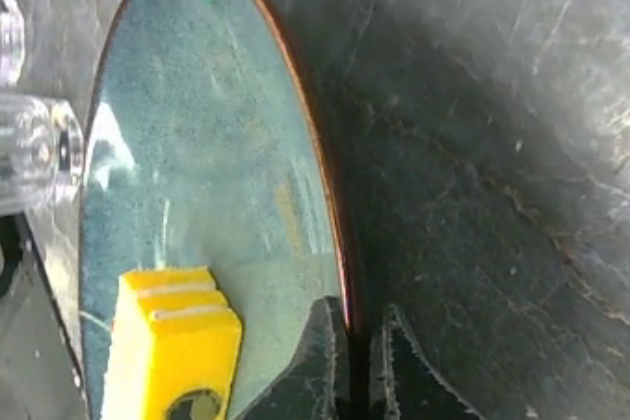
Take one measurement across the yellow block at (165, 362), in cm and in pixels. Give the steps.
Physical span ≈ 3.8 cm
Opposite edges: (110, 354), (234, 372)
Span in the image = √((234 − 110)² + (372 − 354)²) = 125 px
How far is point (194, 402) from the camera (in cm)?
21.1
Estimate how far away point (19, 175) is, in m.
0.304
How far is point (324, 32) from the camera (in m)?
0.207
